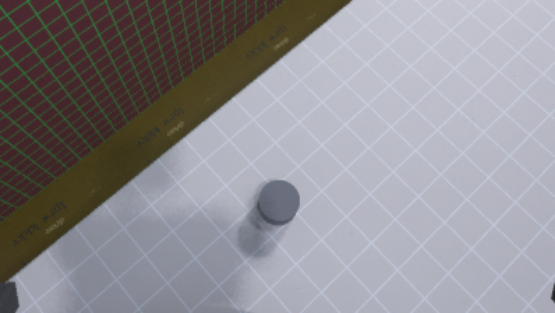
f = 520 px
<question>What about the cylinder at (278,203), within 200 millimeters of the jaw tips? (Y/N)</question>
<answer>N</answer>
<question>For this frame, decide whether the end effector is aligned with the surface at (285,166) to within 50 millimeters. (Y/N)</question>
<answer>N</answer>
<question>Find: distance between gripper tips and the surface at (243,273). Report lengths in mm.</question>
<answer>327</answer>
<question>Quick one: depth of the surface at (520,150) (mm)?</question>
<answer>447</answer>
